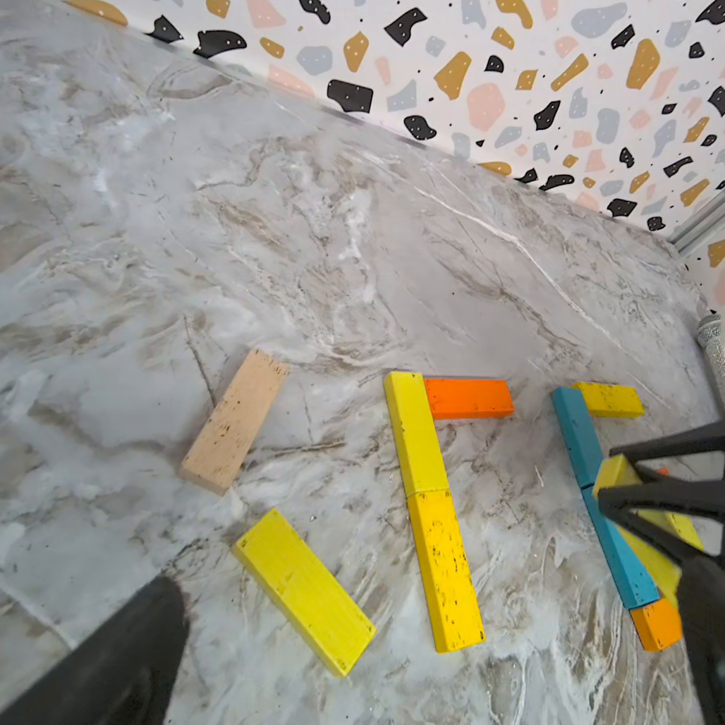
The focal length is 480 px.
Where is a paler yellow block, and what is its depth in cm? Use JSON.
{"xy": [334, 626], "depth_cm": 26.3}
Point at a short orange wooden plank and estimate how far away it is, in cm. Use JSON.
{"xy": [461, 397], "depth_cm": 39.2}
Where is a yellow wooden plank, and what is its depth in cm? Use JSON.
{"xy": [452, 597], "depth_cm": 30.1}
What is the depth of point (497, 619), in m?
0.323
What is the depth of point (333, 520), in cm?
30.5
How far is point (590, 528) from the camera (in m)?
0.404
